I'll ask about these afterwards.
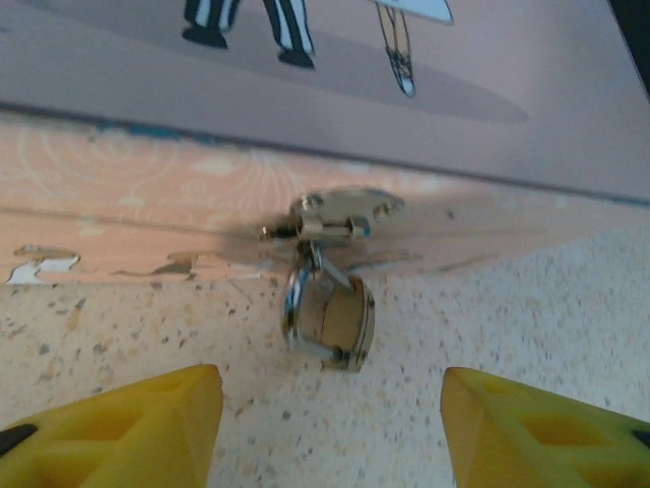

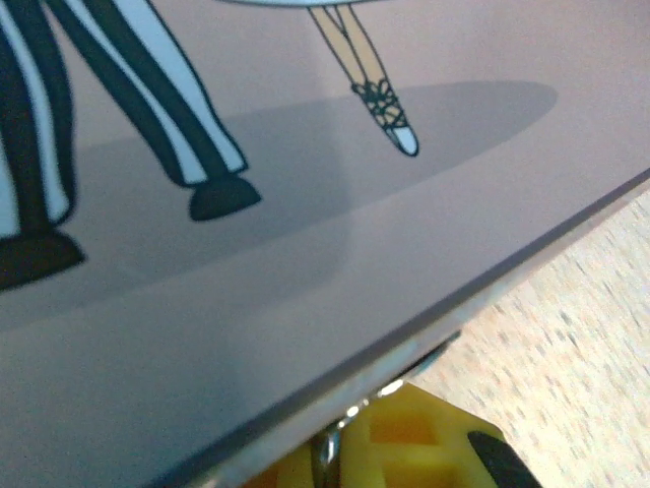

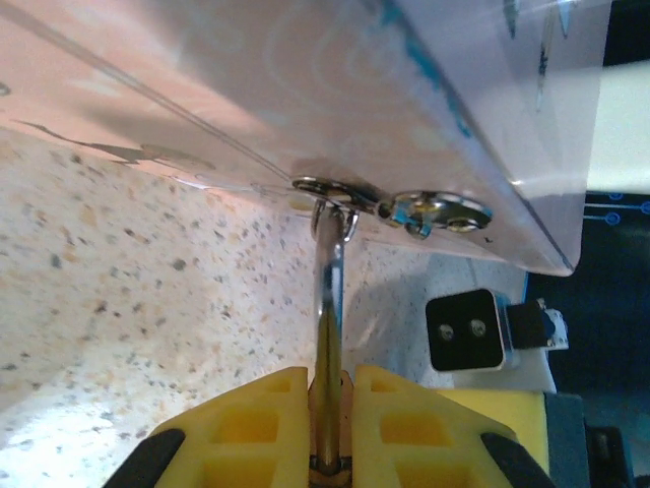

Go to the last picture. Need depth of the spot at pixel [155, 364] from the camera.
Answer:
10.8cm
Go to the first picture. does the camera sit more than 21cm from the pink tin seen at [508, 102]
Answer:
no
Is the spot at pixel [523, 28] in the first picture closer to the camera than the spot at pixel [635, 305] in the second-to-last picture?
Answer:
yes
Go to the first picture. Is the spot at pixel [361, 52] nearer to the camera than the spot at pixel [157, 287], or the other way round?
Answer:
the spot at pixel [361, 52]
